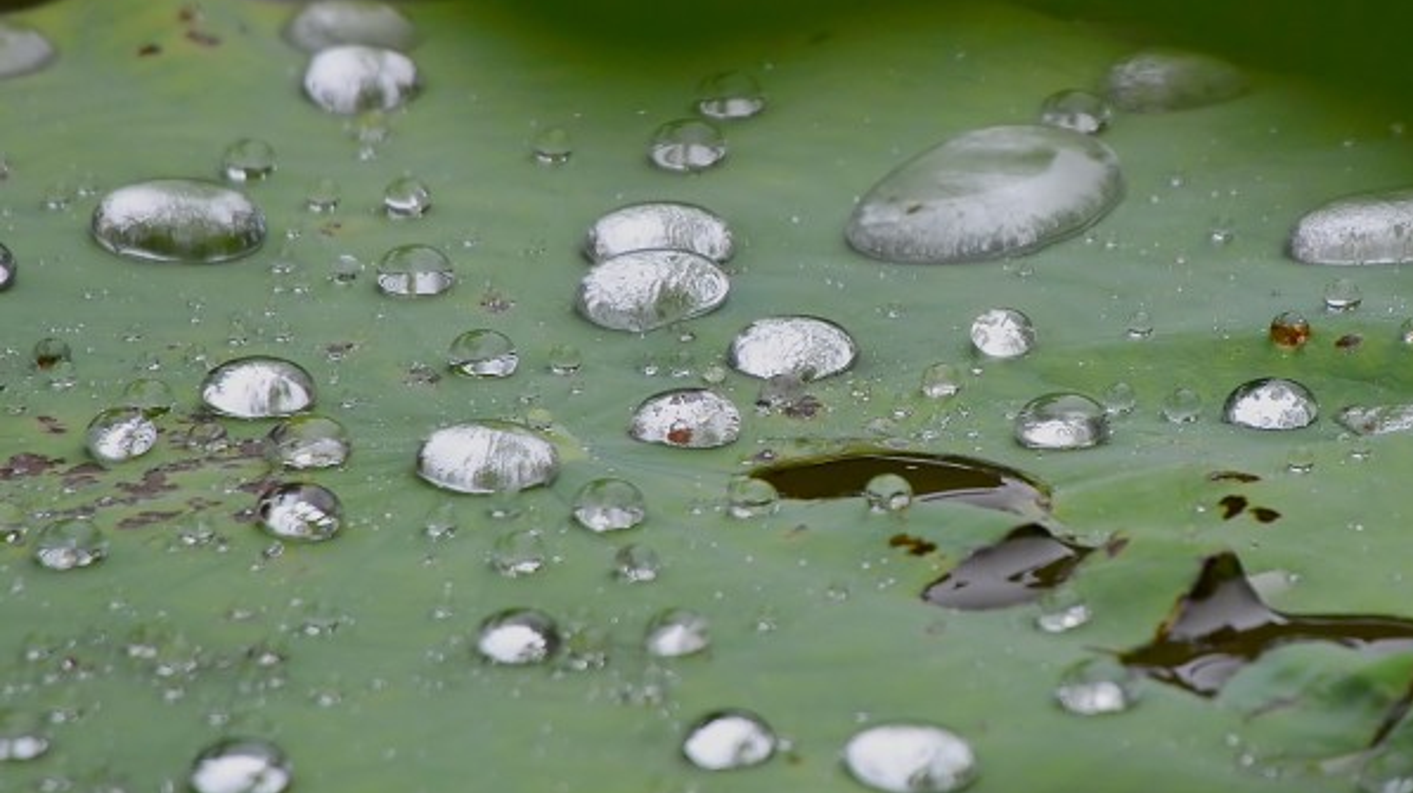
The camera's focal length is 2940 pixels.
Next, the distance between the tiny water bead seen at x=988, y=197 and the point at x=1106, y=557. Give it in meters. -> Approximately 0.035m.
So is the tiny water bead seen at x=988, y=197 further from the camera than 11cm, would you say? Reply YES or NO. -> YES
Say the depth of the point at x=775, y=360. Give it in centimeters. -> 15.6cm or so.
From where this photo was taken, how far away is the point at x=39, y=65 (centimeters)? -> Roughly 19.1cm from the viewpoint.
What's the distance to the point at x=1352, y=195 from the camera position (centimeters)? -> 17.2cm or so.
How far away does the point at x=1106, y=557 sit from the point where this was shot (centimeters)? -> That's 14.0cm.
